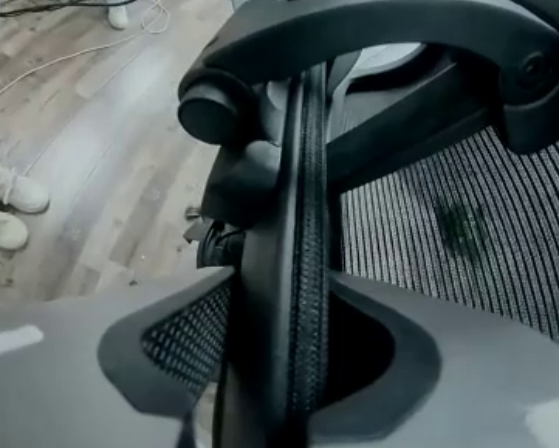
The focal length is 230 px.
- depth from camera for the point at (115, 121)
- 85.7cm
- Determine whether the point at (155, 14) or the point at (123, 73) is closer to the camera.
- The point at (123, 73)
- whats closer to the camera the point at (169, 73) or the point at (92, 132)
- The point at (92, 132)
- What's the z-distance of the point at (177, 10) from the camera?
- 115.7cm
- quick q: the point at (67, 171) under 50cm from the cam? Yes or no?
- No
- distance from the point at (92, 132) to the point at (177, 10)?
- 122.4cm
